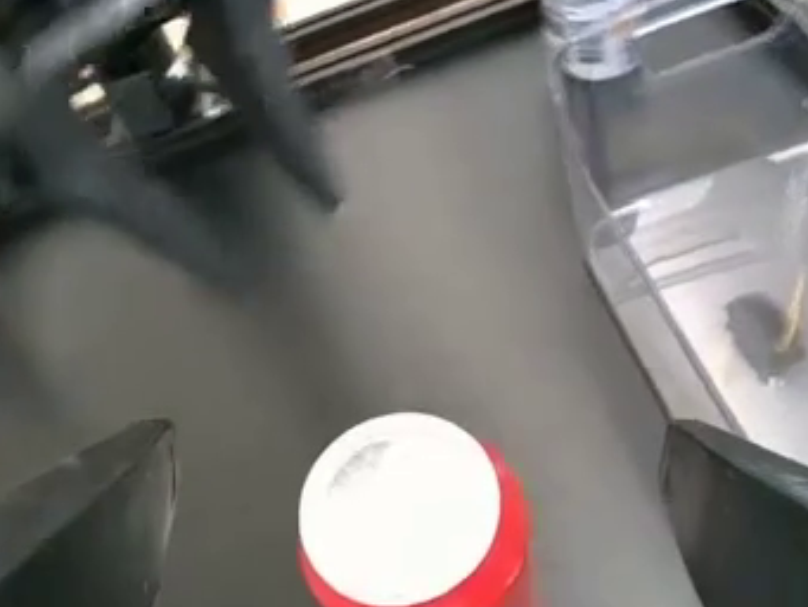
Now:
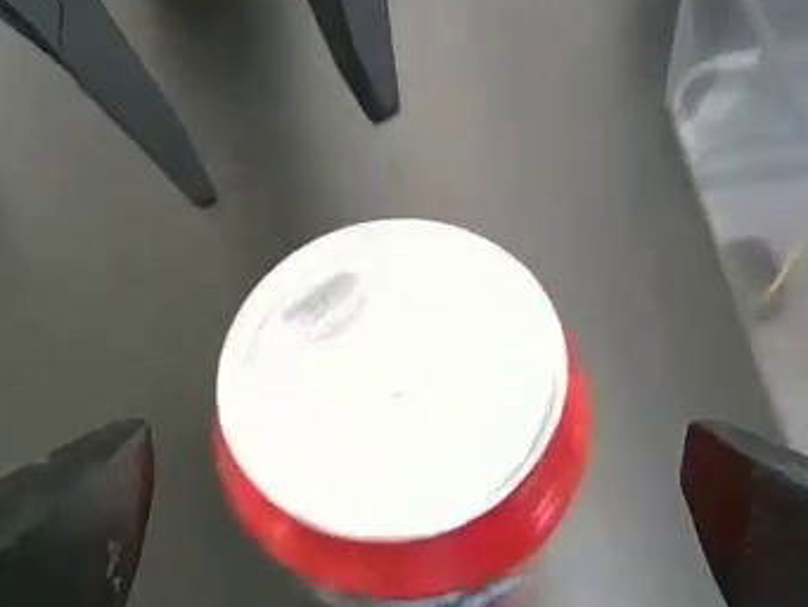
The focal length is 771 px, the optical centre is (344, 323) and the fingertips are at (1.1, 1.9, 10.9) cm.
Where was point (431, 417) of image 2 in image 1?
[430, 525]
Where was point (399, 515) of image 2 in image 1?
[419, 586]
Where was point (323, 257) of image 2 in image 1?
[357, 437]
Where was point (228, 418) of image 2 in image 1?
[309, 544]
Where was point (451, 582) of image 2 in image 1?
out of view
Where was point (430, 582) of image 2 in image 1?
out of view
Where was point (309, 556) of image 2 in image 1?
out of view
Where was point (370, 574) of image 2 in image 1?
out of view
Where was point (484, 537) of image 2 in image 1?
[475, 589]
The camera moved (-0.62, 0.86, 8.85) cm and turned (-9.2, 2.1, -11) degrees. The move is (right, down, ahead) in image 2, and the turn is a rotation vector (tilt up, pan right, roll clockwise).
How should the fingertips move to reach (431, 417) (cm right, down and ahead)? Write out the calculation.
In image 1: (430, 525)
Lens distortion: small
Without the rotation = (430, 525) rotated by (9.2, -2.1, 11) degrees = (372, 407)
Disparity in x = 372 - 431 = -59 px
Pixels from centre = 372 - 344 = 28 px
Depth = (focal length * move right - pixels from centre * move ahead) / disparity = (771 * (-0.62) - 28 * 8.85) / (-59) = (-478.02 - 247.8) / (-59) = -725.82 / (-59) = 12.3 cm
Right of the camera = (x - centre x) * depth / focal length = (431 - 344) * 12.3 / 771 = 1.4 cm
Down from the camera = (y - centre y) * depth / focal length = (417 - 323) * 12.3 / 771 = 1.5 cm
From the fingertips = (right, down, depth) - fingertips = (1.4, 1.5, 12.3) - (1.1, 1.9, 10.9) = (0.3, -0.4, 1.4) cm
Between the fingers? maybe
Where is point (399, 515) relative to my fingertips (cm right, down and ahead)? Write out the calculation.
In image 1: (419, 586)
Lens distortion: small
Without the rotation = (419, 586) rotated by (9.2, -2.1, 11) degrees = (350, 461)
Disparity in y = 461 - 515 = -54 px
Pixels from centre = 461 - 323 = 138 px
Depth = (focal length * move down - pixels from centre * move ahead) / disparity = (771 * 0.86 - 138 * 8.85) / (-54) = (663.06 - 1221.3) / (-54) = -558.24 / (-54) = 10.3 cm
Right of the camera = (x - centre x) * depth / focal length = (399 - 344) * 10.3 / 771 = 0.7 cm
Down from the camera = (y - centre y) * depth / focal length = (515 - 323) * 10.3 / 771 = 2.6 cm
From the fingertips = (right, down, depth) - fingertips = (0.7, 2.6, 10.3) - (1.1, 1.9, 10.9) = (-0.4, 0.7, -0.6) cm
Between the fingers? yes
